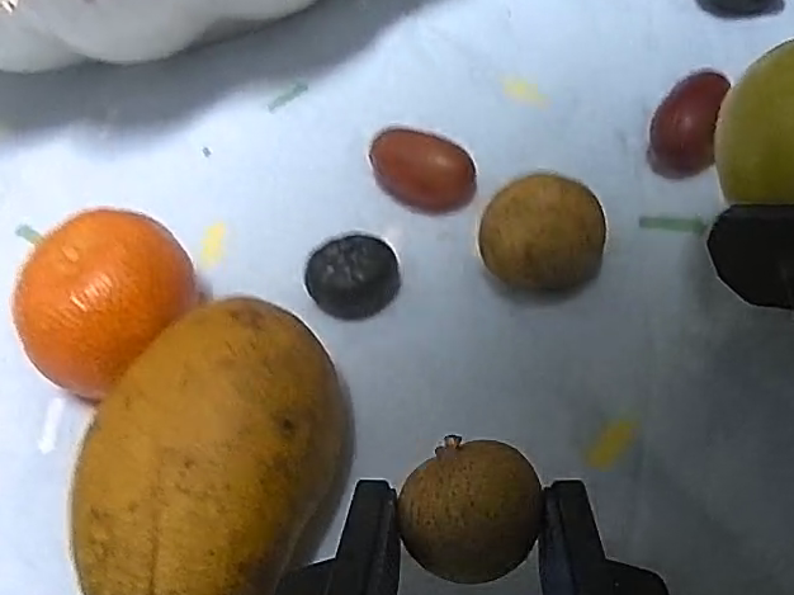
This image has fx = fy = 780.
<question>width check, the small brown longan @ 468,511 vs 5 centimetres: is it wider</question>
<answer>no</answer>
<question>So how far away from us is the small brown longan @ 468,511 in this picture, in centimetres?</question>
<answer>10.8 centimetres</answer>
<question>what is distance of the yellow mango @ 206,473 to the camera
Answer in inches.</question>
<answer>5.0 inches</answer>
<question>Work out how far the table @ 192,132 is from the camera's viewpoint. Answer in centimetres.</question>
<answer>22.5 centimetres</answer>
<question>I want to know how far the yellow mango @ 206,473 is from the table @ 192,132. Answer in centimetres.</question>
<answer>13.5 centimetres</answer>
